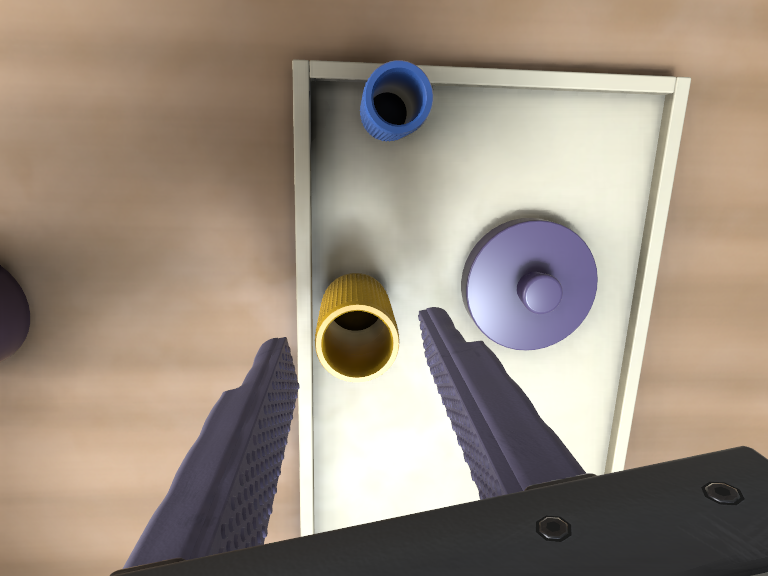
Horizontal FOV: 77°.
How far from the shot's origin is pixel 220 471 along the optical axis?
4.46 inches

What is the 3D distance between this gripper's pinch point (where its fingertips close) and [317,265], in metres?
0.07

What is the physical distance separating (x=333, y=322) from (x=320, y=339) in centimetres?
5.7

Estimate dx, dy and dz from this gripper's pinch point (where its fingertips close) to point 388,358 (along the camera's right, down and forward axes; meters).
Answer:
(0.013, 0.005, 0.007)

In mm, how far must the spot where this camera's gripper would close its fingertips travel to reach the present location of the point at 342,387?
82

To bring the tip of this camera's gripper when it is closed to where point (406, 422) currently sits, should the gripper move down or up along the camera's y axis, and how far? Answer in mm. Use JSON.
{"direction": "down", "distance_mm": 55}

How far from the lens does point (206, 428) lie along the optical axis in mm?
136

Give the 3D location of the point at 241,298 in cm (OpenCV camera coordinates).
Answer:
(-8.1, 0.6, 27.3)

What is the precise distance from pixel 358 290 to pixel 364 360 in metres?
0.03

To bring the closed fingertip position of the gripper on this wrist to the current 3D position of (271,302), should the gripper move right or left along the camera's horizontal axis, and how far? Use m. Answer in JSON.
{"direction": "left", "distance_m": 0.053}

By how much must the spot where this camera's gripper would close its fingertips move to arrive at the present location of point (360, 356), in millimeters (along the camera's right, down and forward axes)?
(0, 7, 29)

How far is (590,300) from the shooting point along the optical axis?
0.27 m

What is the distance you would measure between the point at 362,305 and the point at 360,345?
4.9 cm

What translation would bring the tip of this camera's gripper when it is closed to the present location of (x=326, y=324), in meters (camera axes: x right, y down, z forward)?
(-0.014, -0.010, 0.001)

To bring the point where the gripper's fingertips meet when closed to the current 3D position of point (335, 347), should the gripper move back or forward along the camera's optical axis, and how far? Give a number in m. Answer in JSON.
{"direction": "forward", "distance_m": 0.029}

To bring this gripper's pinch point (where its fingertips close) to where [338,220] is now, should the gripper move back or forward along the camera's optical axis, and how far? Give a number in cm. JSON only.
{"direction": "forward", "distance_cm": 5.1}

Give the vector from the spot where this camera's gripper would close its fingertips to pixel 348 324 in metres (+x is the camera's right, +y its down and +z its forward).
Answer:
(-0.009, -0.006, 0.066)

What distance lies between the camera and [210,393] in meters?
0.29

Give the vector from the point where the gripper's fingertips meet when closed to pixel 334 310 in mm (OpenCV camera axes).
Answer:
(-10, -16, 0)

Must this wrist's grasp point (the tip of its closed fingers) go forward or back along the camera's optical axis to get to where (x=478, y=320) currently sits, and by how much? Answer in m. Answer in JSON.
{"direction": "forward", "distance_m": 0.057}
